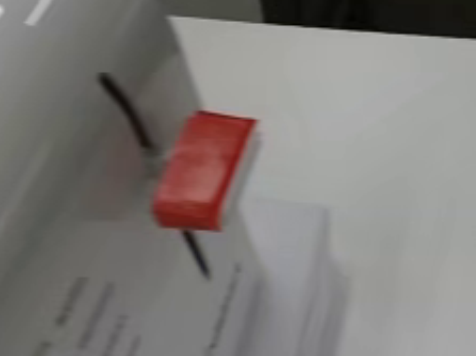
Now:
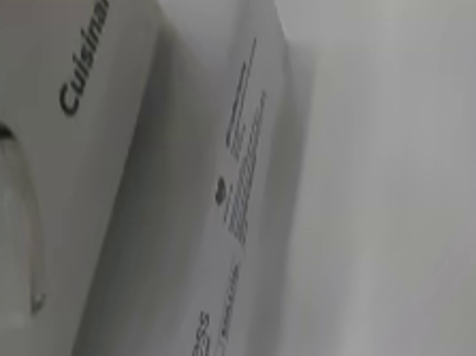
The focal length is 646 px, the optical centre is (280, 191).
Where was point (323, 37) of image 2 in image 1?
[366, 273]
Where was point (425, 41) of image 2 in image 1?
[445, 294]
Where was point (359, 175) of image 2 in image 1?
out of view
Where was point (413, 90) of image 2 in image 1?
[432, 335]
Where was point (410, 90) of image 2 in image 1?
[430, 335]
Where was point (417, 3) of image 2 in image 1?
[441, 259]
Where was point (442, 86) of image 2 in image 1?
[455, 337]
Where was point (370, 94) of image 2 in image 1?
[399, 332]
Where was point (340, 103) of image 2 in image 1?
[375, 334]
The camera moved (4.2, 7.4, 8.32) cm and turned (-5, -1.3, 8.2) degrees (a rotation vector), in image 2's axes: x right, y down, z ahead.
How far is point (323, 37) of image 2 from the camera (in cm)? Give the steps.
Same point in image 1: (366, 273)
Lens distortion: small
Without the rotation = (366, 273) rotated by (5, 1.3, -8.2) degrees = (387, 203)
Disparity in y = 203 − 37 = 166 px
Pixels from centre = 203 − 191 = 12 px
Depth = (focal length × move down − pixels from centre × move ahead) / disparity = (646 × 7.4 − 12 × 8.32) / 166 = (4780.4 − 99.84) / 166 = 4680.56 / 166 = 28.2 cm
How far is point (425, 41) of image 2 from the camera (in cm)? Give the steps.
Same point in image 1: (445, 294)
Lens distortion: small
Without the rotation = (445, 294) rotated by (5, 1.3, -8.2) degrees = (468, 212)
Disparity in y = 212 − 41 = 171 px
Pixels from centre = 212 − 191 = 21 px
Depth = (focal length × move down − pixels from centre × move ahead) / disparity = (646 × 7.4 − 21 × 8.32) / 171 = (4780.4 − 174.72) / 171 = 4605.68 / 171 = 26.9 cm
